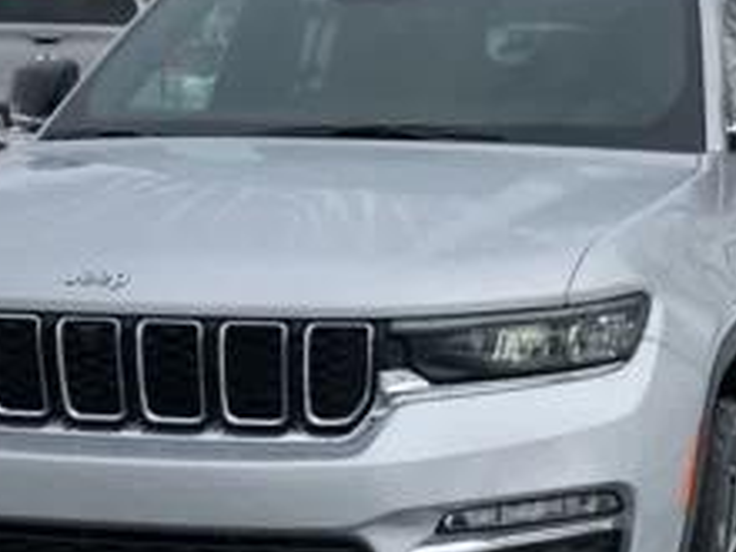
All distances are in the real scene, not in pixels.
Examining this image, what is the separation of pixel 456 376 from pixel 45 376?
70cm

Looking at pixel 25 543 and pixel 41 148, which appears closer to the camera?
pixel 25 543

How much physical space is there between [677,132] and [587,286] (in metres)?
1.18

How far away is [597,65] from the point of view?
4715mm

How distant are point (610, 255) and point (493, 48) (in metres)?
1.45

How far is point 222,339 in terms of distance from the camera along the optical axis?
323 cm

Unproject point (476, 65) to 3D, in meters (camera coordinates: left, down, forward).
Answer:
(-0.27, -0.51, 4.76)

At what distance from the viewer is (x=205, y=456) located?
320 centimetres

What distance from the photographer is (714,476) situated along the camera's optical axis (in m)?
3.74

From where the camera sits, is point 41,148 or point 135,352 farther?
point 41,148

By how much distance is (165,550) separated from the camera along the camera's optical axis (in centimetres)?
323

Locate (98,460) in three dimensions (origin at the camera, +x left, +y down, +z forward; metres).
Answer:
(0.44, 0.30, 3.23)

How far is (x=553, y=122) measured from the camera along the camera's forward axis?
4.52 m

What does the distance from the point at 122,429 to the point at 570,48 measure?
191cm

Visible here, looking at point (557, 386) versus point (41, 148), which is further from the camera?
point (41, 148)

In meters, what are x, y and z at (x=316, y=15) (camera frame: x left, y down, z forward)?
(0.13, -0.67, 5.07)

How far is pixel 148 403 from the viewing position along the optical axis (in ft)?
10.8

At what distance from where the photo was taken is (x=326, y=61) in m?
4.90

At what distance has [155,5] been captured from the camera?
5.45 metres

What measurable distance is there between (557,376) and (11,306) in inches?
36.8

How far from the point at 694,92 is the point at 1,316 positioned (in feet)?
6.22
